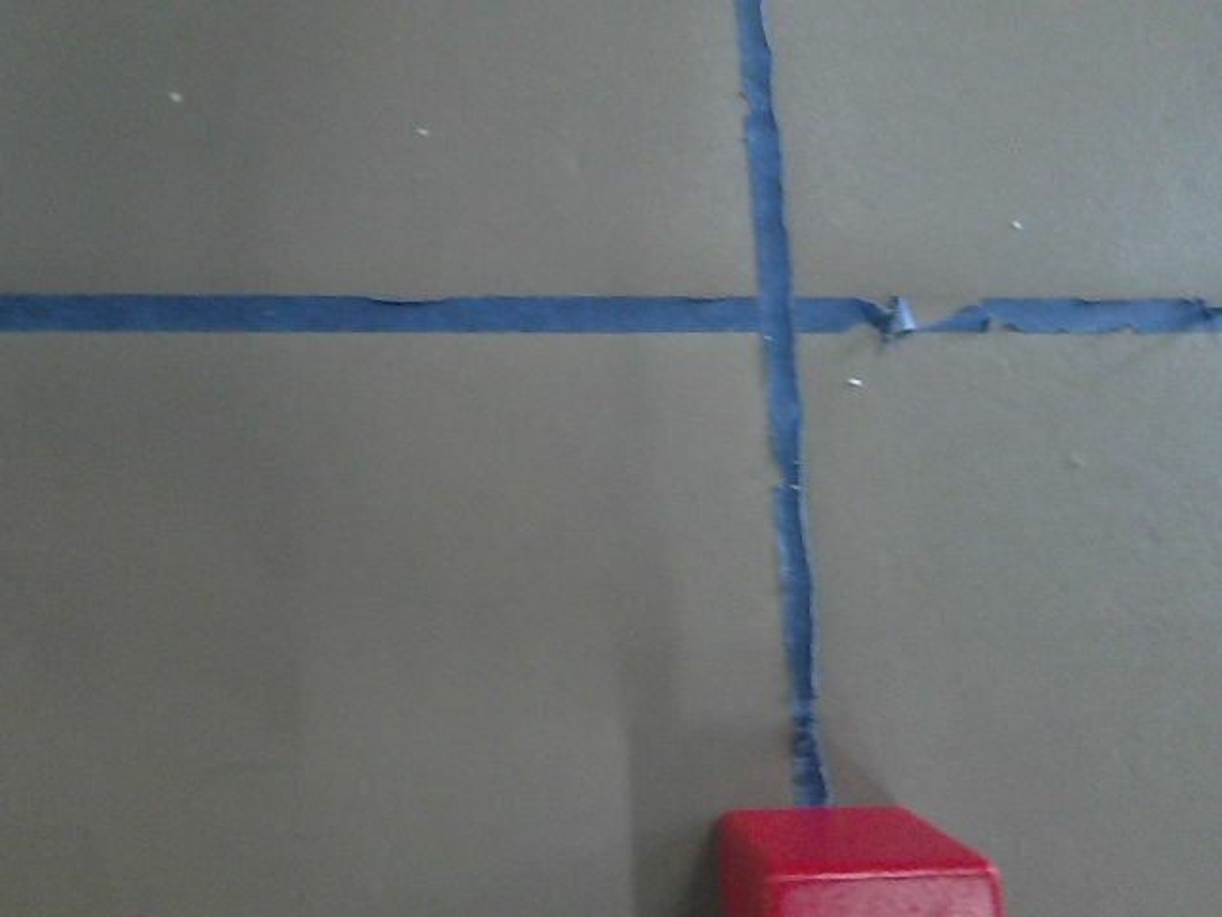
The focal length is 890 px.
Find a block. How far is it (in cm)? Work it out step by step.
Pixel: (787, 860)
Edges: (718, 862), (990, 862)
Size in pixels = 990 - 718 = 272 px
Physical size ≈ 6.2 cm
Depth = focal length × physical size / size in pixels = 890 × 6.2 / 272 = 20.3 cm
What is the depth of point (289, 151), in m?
0.241
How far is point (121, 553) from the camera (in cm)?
22.4
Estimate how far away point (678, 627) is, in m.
0.231
